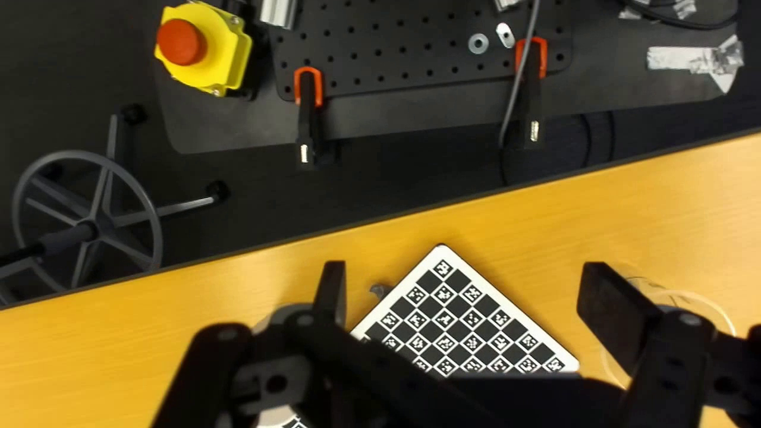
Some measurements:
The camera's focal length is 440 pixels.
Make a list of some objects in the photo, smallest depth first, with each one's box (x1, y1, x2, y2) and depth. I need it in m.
orange and black clamp: [515, 37, 548, 149], 0.415 m
silver tape: [647, 34, 744, 93], 0.417 m
yellow emergency stop button: [154, 1, 253, 96], 0.418 m
small oval metal plate: [496, 23, 515, 49], 0.424 m
small oval metal plate: [468, 33, 489, 55], 0.434 m
checkered calibration board: [352, 245, 578, 377], 0.446 m
black perforated metal plate: [270, 0, 574, 100], 0.450 m
orange and black clamp: [294, 67, 337, 169], 0.453 m
small dark gray object: [369, 284, 392, 301], 0.457 m

